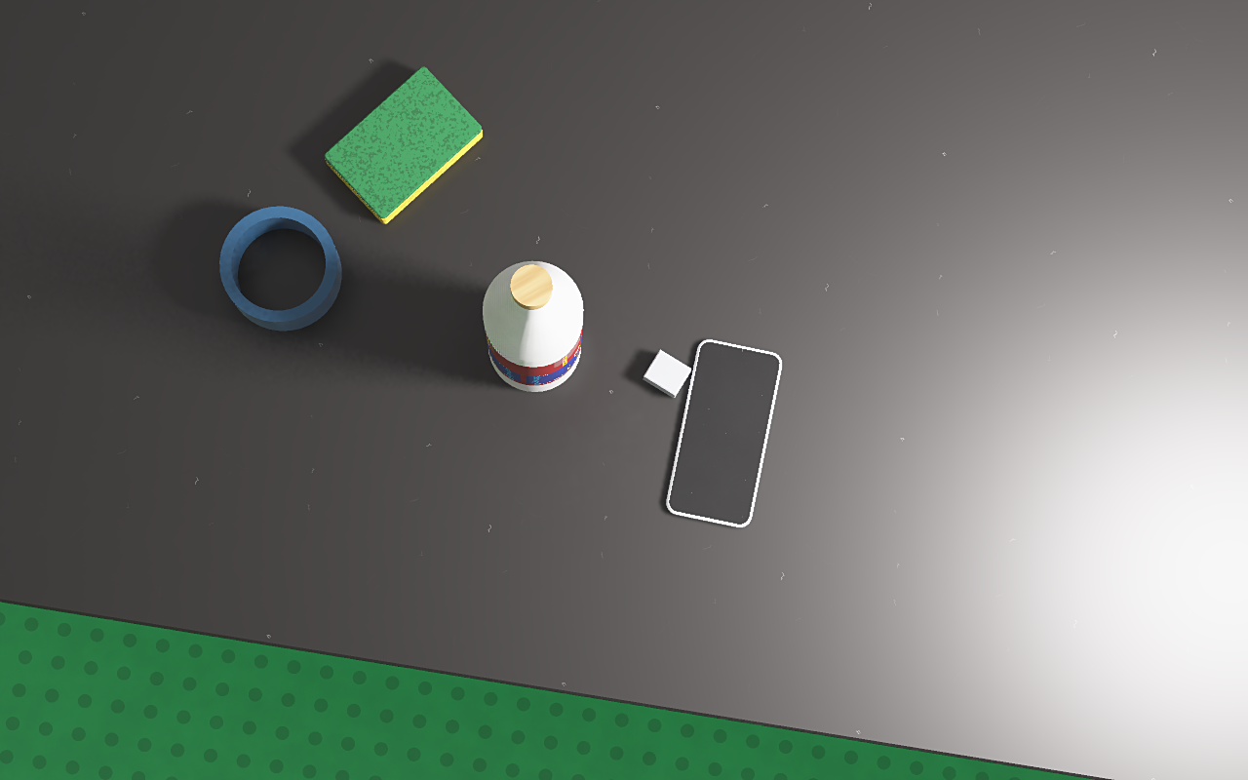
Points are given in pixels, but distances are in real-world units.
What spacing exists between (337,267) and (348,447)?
0.147m

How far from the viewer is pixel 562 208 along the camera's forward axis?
7.427ft

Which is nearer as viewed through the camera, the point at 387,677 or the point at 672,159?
the point at 672,159

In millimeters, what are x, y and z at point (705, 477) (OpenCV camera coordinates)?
(66, 71, 2230)

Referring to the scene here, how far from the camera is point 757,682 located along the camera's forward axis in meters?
2.218

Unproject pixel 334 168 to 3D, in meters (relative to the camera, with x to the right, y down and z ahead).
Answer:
(-0.236, -0.181, 2.235)

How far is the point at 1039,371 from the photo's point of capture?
2.256m

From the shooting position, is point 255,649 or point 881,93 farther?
point 255,649

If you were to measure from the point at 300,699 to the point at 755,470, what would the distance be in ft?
3.391

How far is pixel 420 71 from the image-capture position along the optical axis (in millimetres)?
2246

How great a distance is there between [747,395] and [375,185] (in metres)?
0.348

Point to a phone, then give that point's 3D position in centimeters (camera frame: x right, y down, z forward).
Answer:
(723, 433), at (8.2, 3.5, 223.5)

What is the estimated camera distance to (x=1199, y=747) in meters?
2.220

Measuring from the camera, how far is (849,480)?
2241 mm

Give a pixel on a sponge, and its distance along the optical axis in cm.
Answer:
(404, 144), 223.8 cm

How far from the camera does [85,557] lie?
221.7cm

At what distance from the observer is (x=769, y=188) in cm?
227.0

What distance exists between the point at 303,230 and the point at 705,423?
1.197 feet
